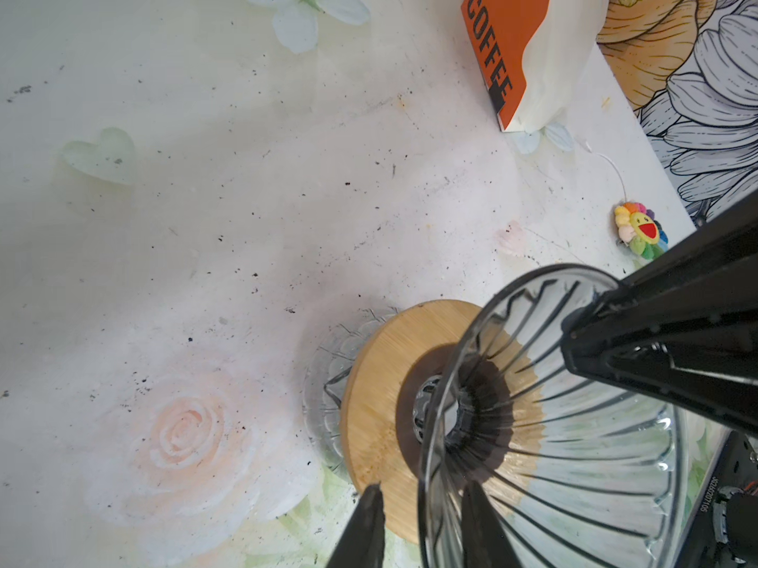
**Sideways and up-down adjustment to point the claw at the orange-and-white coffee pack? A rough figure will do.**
right 9 centimeters / up 14 centimeters

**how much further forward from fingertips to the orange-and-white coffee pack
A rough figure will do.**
28 centimeters

